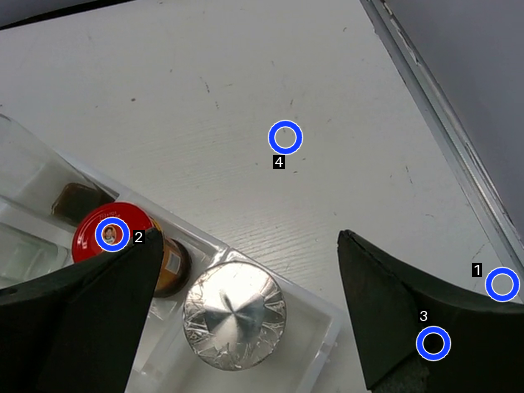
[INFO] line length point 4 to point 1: 30 cm
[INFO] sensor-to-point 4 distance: 44 cm
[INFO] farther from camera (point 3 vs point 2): point 2
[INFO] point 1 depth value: 35 cm
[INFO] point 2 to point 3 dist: 24 cm
